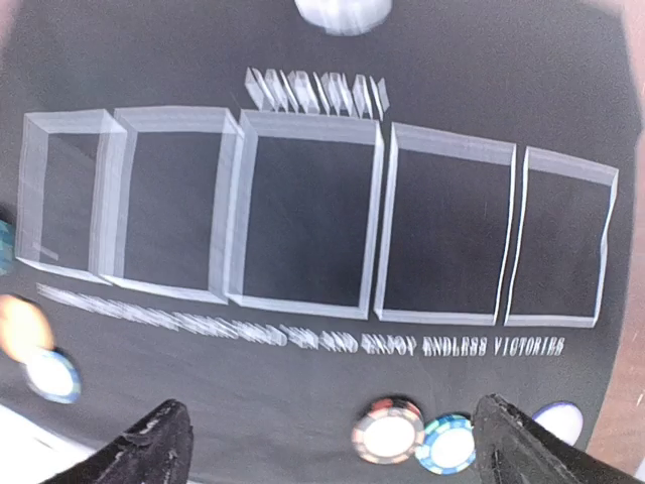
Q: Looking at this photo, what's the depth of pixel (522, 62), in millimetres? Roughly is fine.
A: About 172 millimeters.
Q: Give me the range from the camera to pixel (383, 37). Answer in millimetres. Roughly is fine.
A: About 175 millimeters.
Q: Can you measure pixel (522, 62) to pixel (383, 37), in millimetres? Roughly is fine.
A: About 90 millimeters.
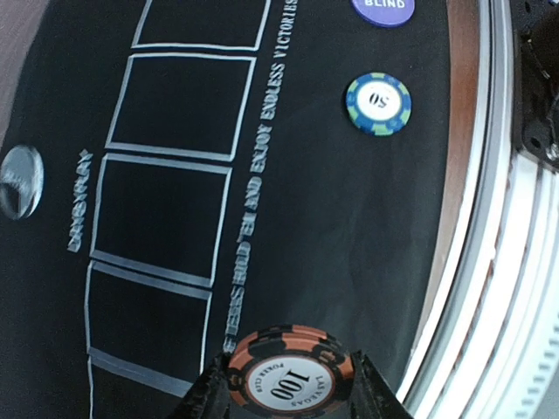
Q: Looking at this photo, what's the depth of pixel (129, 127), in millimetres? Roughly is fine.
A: About 176 millimeters.
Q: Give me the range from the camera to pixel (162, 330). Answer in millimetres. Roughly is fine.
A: About 171 millimeters.
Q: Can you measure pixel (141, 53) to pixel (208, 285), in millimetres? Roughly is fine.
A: About 173 millimeters.
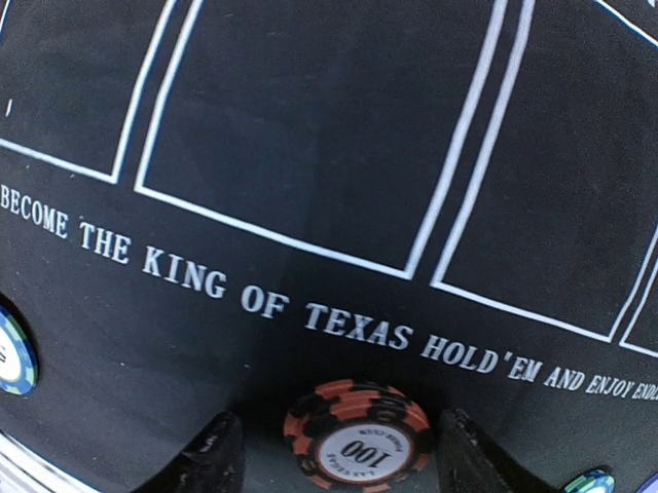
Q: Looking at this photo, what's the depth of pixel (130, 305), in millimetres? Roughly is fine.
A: About 83 millimeters.
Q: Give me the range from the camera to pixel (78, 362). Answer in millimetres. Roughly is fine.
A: About 87 millimeters.
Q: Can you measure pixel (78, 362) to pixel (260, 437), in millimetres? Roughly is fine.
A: About 63 millimeters.
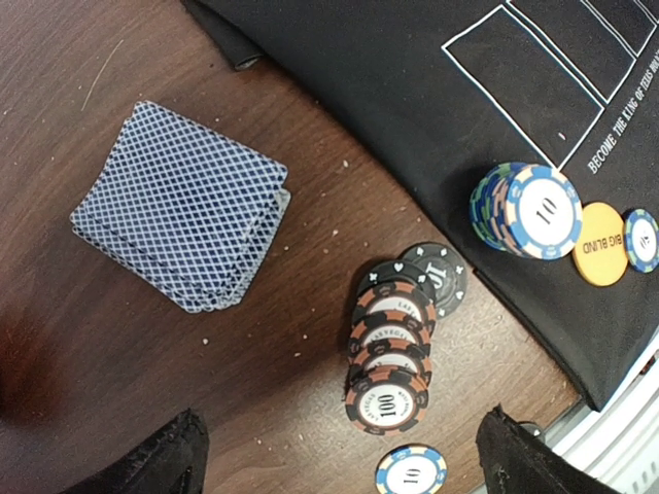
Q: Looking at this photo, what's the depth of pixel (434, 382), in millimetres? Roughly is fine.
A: About 166 millimeters.
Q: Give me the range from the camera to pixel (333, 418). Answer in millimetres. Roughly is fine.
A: About 165 millimeters.
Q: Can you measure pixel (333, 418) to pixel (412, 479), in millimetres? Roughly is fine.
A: About 59 millimeters.
